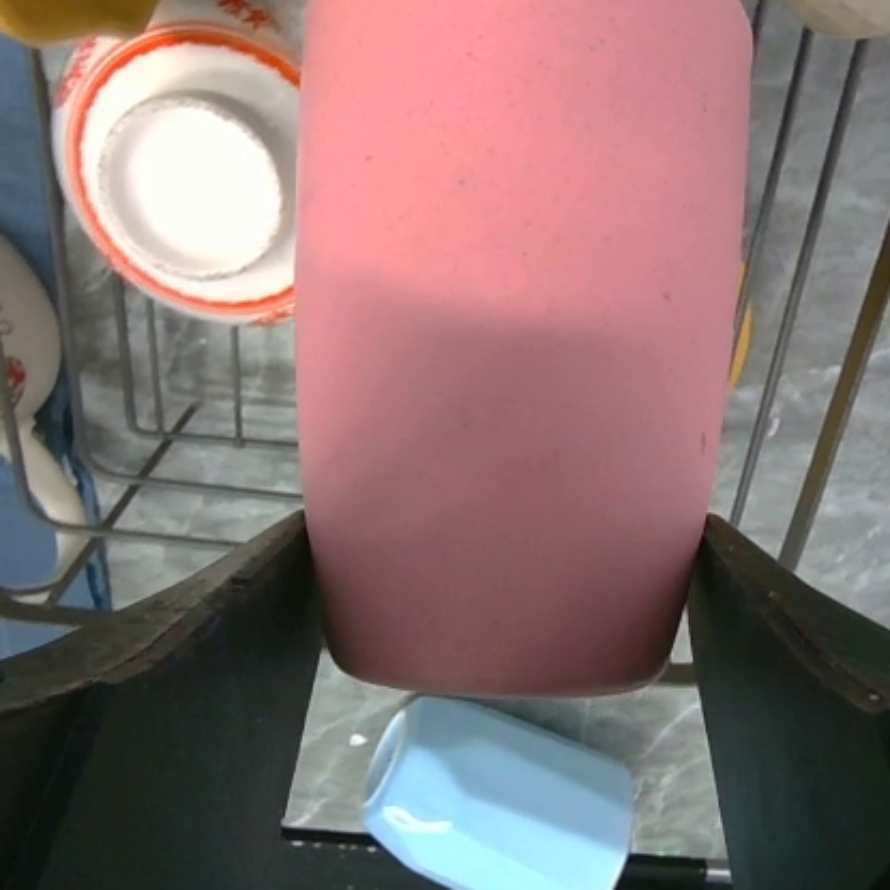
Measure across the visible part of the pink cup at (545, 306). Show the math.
Real size ~ 6.4 cm
Opposite edges: (299, 301), (732, 311)
Apparent size = sqrt((732 - 299)**2 + (311 - 301)**2) = 433 px
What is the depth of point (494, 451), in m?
0.11
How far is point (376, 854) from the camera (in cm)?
47.6
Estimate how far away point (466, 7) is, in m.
0.11
